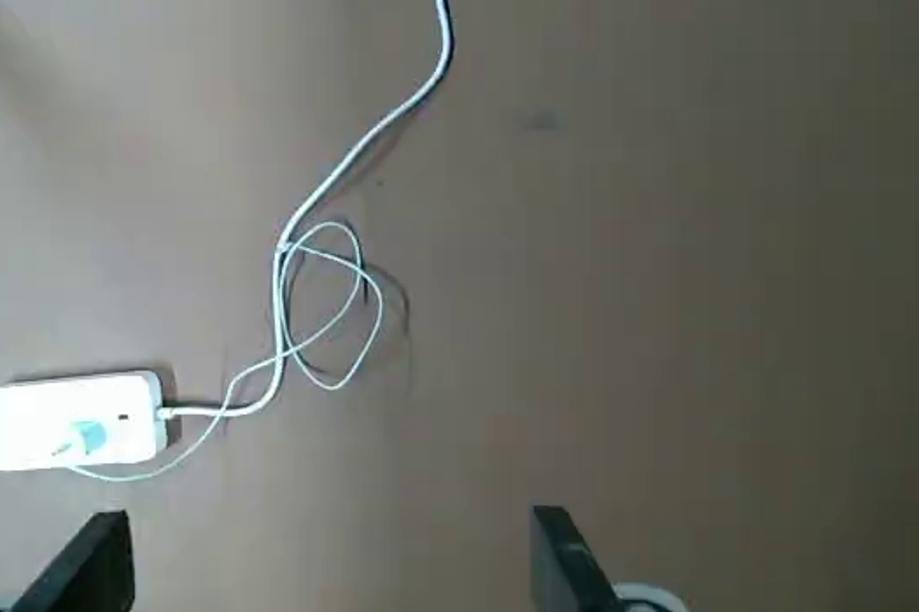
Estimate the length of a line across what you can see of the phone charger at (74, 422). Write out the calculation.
Real size ≈ 8.9 cm
Edges: (71, 379), (79, 466)
Apparent size = √((79 - 71)² + (466 - 379)²) = 87 px
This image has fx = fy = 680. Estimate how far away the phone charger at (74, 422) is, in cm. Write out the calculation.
Distance from the camera = focal length × real size / apparent size = 680 × 8.9 / 87 = 69.6 cm
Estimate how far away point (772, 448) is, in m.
0.633
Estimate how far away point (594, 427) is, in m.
0.651
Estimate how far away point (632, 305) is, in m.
0.641
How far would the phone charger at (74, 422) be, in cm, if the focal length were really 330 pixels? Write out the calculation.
Distance from the camera = focal length × real size / apparent size = 330 × 8.9 / 87 = 33.8 cm
